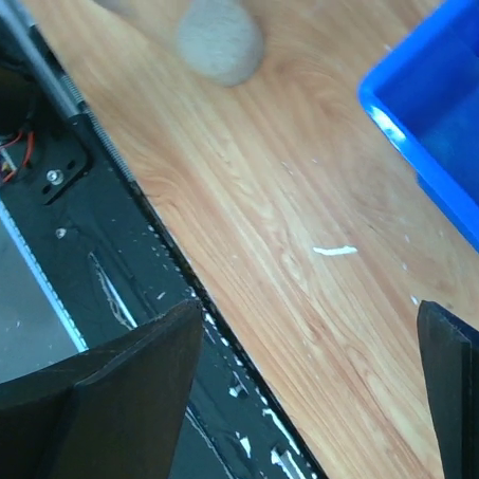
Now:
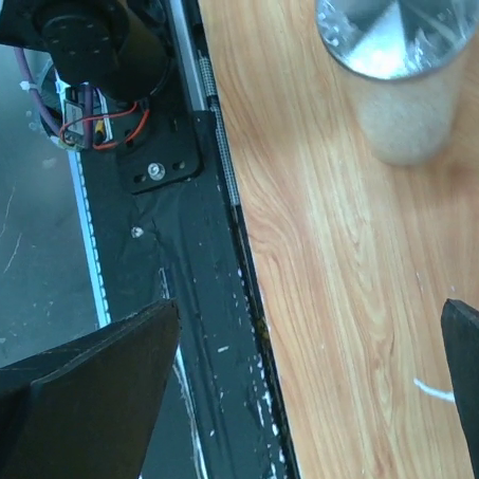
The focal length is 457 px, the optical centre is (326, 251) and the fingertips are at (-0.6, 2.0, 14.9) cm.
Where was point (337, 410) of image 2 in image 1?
[265, 302]
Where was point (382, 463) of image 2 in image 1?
[316, 329]
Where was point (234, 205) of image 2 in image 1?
[130, 179]
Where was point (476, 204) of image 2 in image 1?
[306, 86]
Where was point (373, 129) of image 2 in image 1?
[195, 60]
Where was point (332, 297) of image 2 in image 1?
[226, 213]
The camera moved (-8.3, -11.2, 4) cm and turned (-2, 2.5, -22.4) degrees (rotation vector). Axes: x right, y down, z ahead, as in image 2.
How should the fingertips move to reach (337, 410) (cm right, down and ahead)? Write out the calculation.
In image 1: (265, 302)
Lens distortion: small
Corrected for the turn = (265, 302) rotated by (2, -2.5, 22.4) degrees = (233, 256)
Parallax in y = 256 − 410 = -154 px
Pixels from centre = 256 − 251 = 5 px
Depth = (focal length × move down − pixels from centre × move ahead) / parallax = (457 × (-11.2) − 5 × 4) / (-154) = (-5118.4 − 20) / (-154) = -5138.4 / (-154) = 33.4 cm
Right of the camera = (x − centre x) × depth / focal length = (337 − 326) × 33.4 / 457 = 0.8 cm
Down from the camera = (y − centre y) × depth / focal length = (410 − 251) × 33.4 / 457 = 11.6 cm
Offset = (right, down, depth) − fingertips = (0.8, 11.6, 33.4) − (-0.6, 2.0, 14.9) = (1.4, 9.6, 18.5) cm
If I closed now, would that point be between the fingertips? no
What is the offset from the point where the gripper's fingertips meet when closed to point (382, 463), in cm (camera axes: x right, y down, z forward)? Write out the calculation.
In image 1: (316, 329)
Lens distortion: small
Corrected for the turn = (316, 329) rotated by (2, -2.5, 22.4) degrees = (271, 300)
Parallax in y = 300 − 463 = -163 px
Pixels from centre = 300 − 251 = 49 px
Depth = (focal length × move down − pixels from centre × move ahead) / parallax = (457 × (-11.2) − 49 × 4) / (-163) = (-5118.4 − 196) / (-163) = -5314.4 / (-163) = 32.6 cm
Right of the camera ≈ 4.0 cm
Down from the camera ≈ 15.3 cm
Offset = (right, down, depth) − fingertips = (4.0, 15.3, 32.6) − (-0.6, 2.0, 14.9) = (4.6, 13.3, 17.7) cm
If I closed now, would that point be between the fingertips? no
